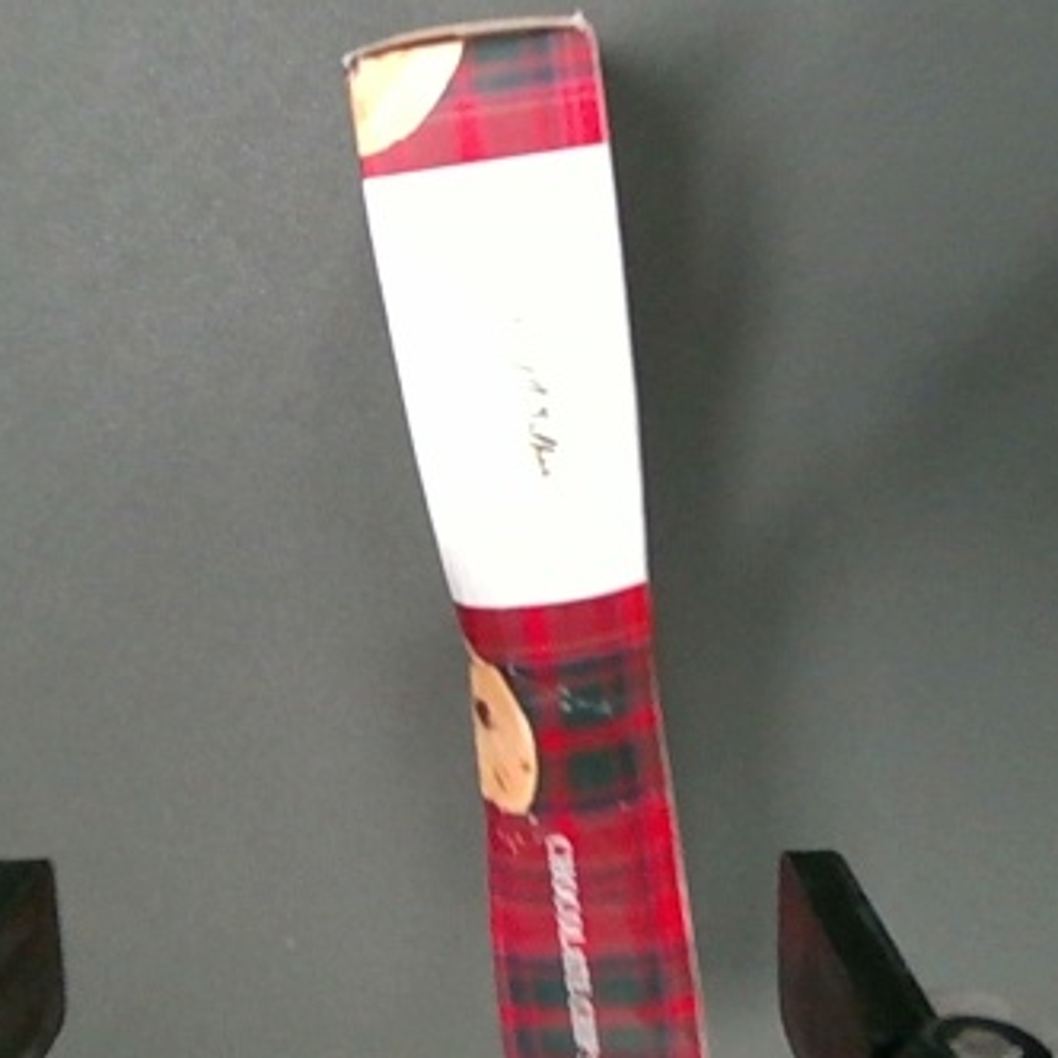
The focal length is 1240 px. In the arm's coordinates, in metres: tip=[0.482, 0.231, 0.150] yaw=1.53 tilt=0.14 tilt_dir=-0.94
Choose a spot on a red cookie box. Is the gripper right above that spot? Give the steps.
Red cookie box: pixel (533, 638)
Where the gripper would land: (473, 652)
Gap right in the picture ~ 0.012 m
Gap up in the picture ~ 0.005 m
Picture right, in the arm's axes = (cos(yaw), sin(yaw)) = (cos(1.53), sin(1.53)) = (0.041, 0.999)
Picture up, in the arm's axes = (-sin(yaw), cos(yaw)) = (-0.999, 0.041)
Move = gap right * picture right + gap up * picture up = 0.012 * (0.041, 0.999) + 0.005 * (-0.999, 0.041) = (-0.005, 0.012) m
Goal = tip + move = (0.482, 0.231) + (-0.005, 0.012) = (0.477, 0.243) m
Length of the move = sqrt((-0.005)**2 + 0.012**2) = 0.013 m
Lined up (within 0.02 m)? 0.013 < 0.02, so yes
